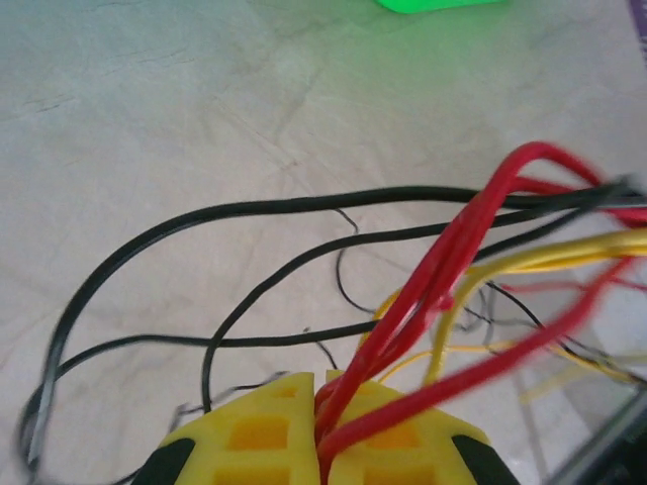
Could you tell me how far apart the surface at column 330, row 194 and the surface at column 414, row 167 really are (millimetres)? 74 mm.
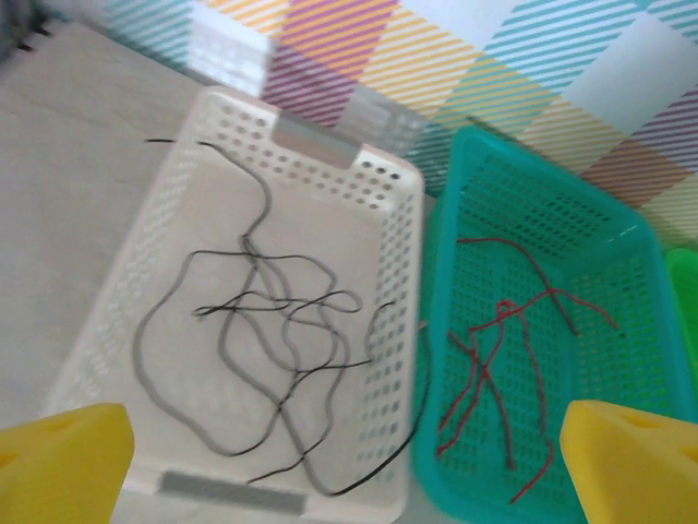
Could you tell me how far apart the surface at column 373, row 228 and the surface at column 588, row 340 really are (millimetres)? 264 mm.
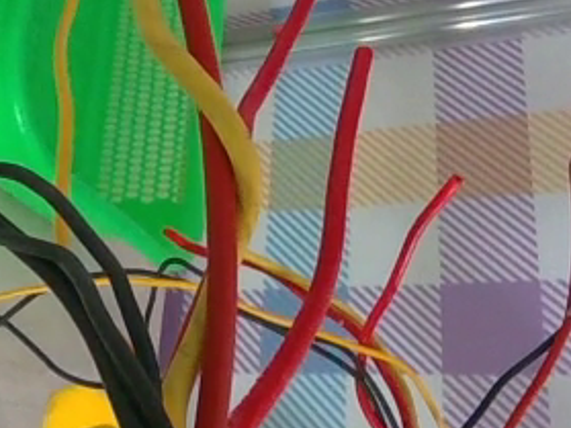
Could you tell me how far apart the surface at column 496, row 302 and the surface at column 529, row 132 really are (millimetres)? 178 mm.
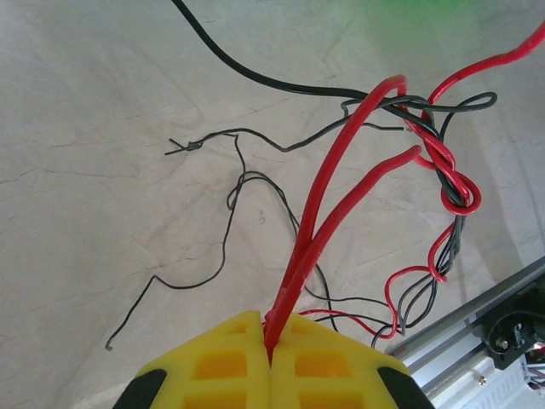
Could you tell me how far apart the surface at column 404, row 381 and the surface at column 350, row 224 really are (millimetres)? 270 mm.
